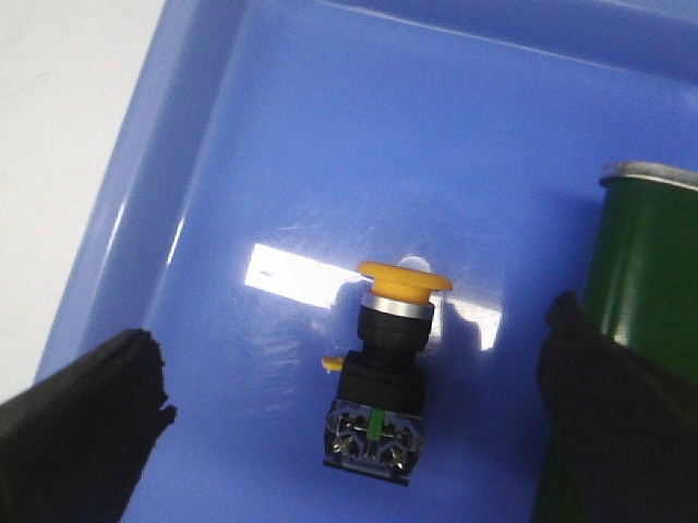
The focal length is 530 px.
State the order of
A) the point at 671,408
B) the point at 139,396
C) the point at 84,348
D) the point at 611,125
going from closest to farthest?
the point at 671,408
the point at 139,396
the point at 84,348
the point at 611,125

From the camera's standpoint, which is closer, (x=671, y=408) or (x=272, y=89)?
(x=671, y=408)

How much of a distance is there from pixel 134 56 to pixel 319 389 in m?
0.17

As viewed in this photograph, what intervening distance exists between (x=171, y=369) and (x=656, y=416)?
20.2cm

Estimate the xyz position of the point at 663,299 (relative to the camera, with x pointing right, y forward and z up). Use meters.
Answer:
(0.094, 0.161, -0.018)

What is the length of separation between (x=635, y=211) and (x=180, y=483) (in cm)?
20.3

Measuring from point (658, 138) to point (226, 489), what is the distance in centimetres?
23.5

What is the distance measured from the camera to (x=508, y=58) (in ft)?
0.79

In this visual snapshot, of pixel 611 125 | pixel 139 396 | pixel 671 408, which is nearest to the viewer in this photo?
pixel 671 408

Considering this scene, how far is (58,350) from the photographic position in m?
0.21

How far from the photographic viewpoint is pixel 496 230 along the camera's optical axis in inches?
9.10

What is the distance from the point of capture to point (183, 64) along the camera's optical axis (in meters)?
0.23

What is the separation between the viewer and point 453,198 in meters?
0.23

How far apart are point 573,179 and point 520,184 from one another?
0.86 inches

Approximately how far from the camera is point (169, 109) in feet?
0.73

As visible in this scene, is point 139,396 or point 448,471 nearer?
point 139,396

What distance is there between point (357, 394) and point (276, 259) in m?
0.07

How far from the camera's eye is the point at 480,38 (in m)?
0.24

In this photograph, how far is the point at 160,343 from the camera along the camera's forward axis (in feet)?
0.77

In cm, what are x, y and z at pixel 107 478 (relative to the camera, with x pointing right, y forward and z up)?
(-3.6, 8.1, -3.6)

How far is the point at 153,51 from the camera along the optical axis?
22.1 centimetres

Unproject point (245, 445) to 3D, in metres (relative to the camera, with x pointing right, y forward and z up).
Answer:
(-0.044, 0.226, -0.088)

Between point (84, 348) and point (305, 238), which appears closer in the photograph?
point (84, 348)
